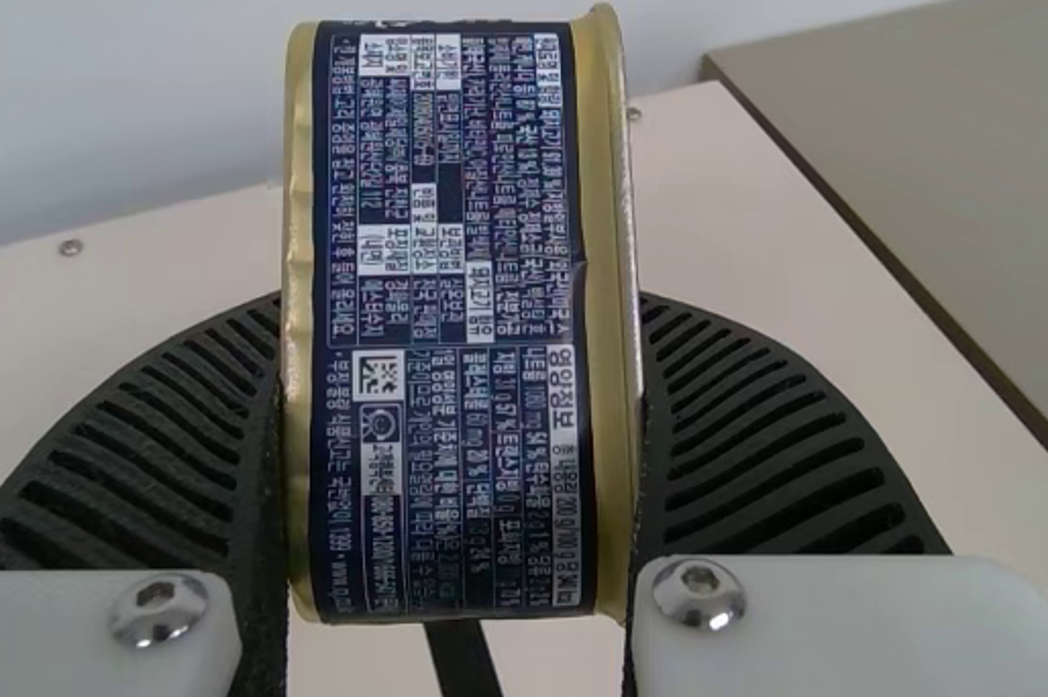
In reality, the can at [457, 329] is 0.04 m wide.
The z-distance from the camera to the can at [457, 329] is 0.10 m.
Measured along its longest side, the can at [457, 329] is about 0.08 m.
